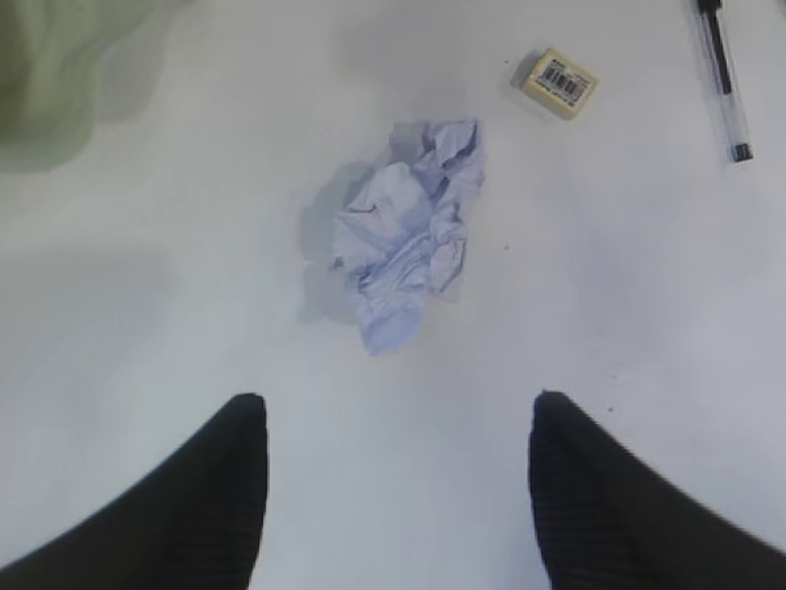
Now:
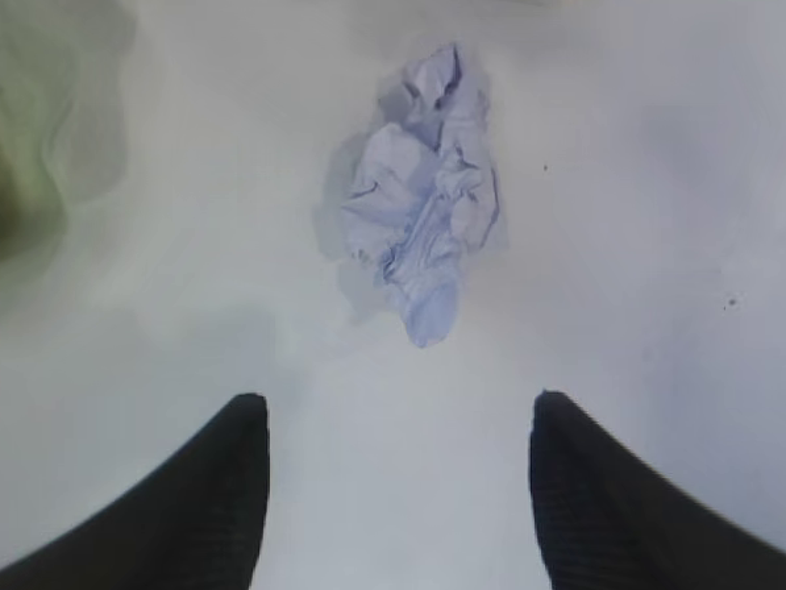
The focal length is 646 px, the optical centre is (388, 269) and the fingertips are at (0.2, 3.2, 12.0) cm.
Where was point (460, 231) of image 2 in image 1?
[435, 271]
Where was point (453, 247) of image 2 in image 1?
[425, 282]
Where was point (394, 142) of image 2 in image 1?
[401, 179]
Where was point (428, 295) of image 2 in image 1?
[391, 313]
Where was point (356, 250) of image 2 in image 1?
[335, 257]
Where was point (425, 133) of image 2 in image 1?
[427, 183]
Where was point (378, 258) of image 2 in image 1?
[352, 271]
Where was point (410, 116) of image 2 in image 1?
[417, 165]
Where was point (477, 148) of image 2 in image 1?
[470, 209]
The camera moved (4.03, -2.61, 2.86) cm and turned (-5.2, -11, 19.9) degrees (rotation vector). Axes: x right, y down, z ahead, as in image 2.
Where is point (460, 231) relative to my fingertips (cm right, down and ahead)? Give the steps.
Same point in image 1: (435, 271)
Lens distortion: small
Corrected for the turn = (435, 271) rotated by (5.2, 11, -19.9) degrees = (549, 174)
Parallax in x = 549 - 460 = 89 px
Pixels from centre = 549 - 388 = 161 px
Depth = (focal length · move right - pixels from centre · move ahead) / parallax = (646 · 4.03 - 161 · 2.86) / 89 = (2603.38 - 460.46) / 89 = 2142.92 / 89 = 24.1 cm
Right of the camera = (x - centre x) · depth / focal length = (460 - 388) · 24.1 / 646 = 2.7 cm
Down from the camera = (y - centre y) · depth / focal length = (231 - 269) · 24.1 / 646 = -1.4 cm
From the fingertips = (right, down, depth) - fingertips = (2.7, -1.4, 24.1) - (0.2, 3.2, 12.0) = (2.5, -4.6, 12.1) cm
Between the fingers? no
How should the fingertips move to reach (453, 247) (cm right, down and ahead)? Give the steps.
Same point in image 1: (425, 282)
Lens distortion: small
Corrected for the turn = (425, 282) rotated by (5.2, 11, -19.9) degrees = (542, 188)
Parallax in x = 542 - 453 = 89 px
Pixels from centre = 542 - 388 = 154 px
Depth = (focal length · move right - pixels from centre · move ahead) / parallax = (646 · 4.03 - 154 · 2.86) / 89 = (2603.38 - 440.44) / 89 = 2162.94 / 89 = 24.3 cm
Right of the camera = (x - centre x) · depth / focal length = (453 - 388) · 24.3 / 646 = 2.4 cm
Down from the camera = (y - centre y) · depth / focal length = (247 - 269) · 24.3 / 646 = -0.8 cm
From the fingertips = (right, down, depth) - fingertips = (2.4, -0.8, 24.3) - (0.2, 3.2, 12.0) = (2.2, -4.0, 12.3) cm
Between the fingers? no
